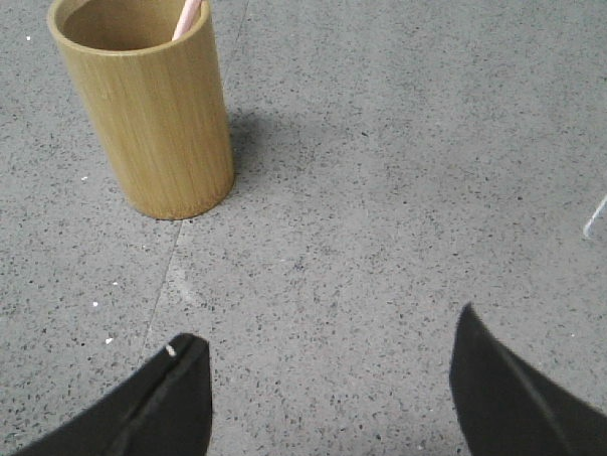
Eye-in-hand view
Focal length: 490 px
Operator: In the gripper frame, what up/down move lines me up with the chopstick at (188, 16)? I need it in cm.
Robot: up: 8.4 cm
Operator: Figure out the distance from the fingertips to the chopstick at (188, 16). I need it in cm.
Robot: 22.4 cm
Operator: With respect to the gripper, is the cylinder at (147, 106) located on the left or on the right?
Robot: left
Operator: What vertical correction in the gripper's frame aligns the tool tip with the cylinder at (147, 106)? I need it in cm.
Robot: up: 4.0 cm
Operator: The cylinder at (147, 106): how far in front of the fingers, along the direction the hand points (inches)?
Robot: 6.7 in
